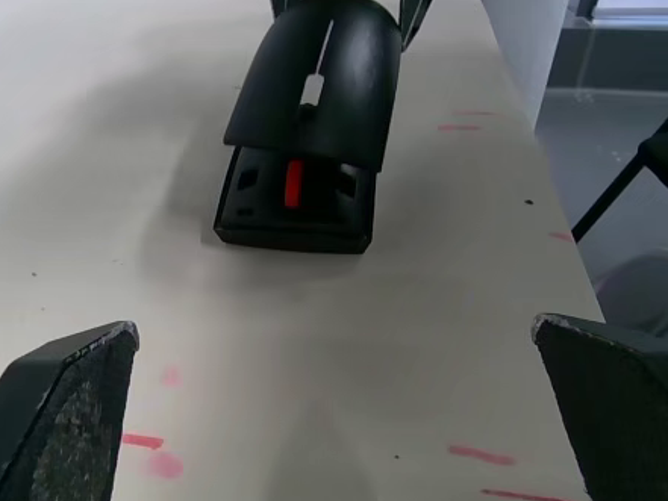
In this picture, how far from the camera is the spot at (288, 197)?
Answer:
Roughly 217 millimeters
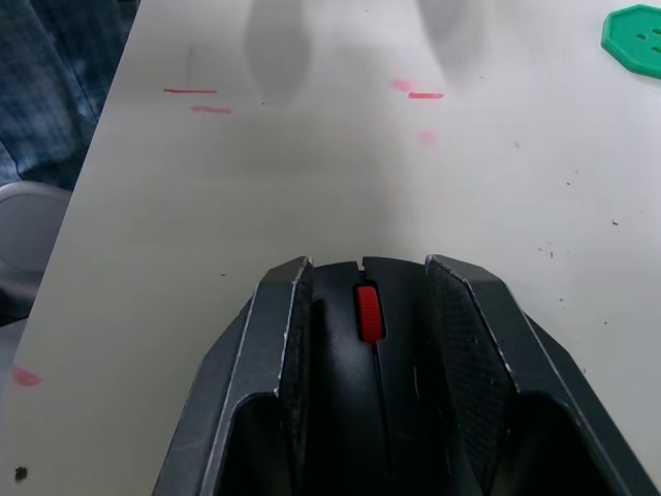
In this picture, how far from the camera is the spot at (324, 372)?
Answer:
Roughly 87 millimeters
